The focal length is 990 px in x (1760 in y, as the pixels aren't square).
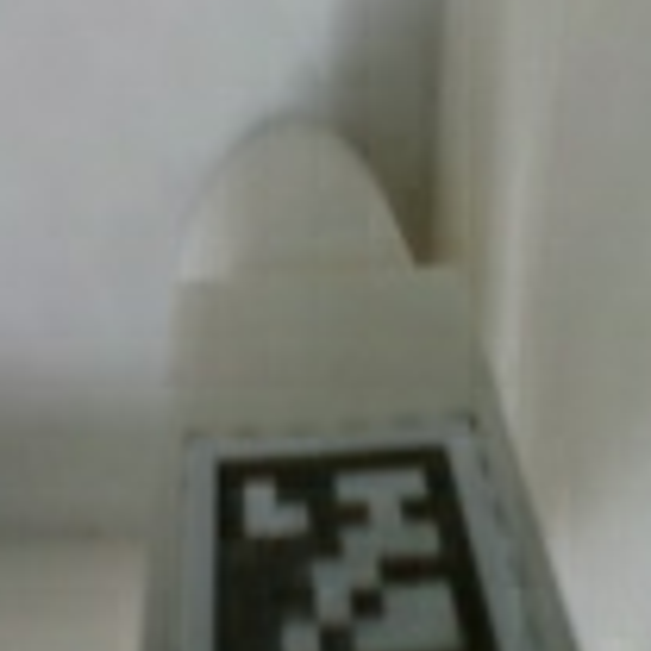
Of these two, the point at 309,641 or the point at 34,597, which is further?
the point at 34,597

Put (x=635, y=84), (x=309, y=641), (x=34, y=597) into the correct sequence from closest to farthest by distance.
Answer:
(x=309, y=641)
(x=635, y=84)
(x=34, y=597)

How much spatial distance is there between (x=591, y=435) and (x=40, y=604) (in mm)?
73

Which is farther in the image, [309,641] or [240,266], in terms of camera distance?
[240,266]

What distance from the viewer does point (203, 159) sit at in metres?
0.133

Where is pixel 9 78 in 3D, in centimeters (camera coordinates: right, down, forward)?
(-4.1, -1.8, 12.7)

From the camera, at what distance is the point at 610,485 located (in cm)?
12.0

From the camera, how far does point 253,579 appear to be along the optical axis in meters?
0.072

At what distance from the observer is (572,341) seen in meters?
0.116

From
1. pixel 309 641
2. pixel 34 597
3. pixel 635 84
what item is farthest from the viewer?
pixel 34 597

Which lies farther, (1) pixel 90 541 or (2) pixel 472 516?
(1) pixel 90 541

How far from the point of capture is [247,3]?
5.08 inches

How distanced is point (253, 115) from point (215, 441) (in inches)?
2.19

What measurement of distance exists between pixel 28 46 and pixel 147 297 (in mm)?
25

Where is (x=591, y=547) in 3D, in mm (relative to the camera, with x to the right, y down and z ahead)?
(32, 15, 122)

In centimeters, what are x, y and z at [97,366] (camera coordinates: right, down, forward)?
(-3.2, 0.3, 13.7)

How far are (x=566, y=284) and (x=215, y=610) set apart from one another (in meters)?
0.058

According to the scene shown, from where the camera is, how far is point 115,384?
0.138m

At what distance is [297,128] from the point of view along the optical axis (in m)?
0.133

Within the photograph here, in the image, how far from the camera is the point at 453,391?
8.4cm

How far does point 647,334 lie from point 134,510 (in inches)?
2.80

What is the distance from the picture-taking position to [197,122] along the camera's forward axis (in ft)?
0.431
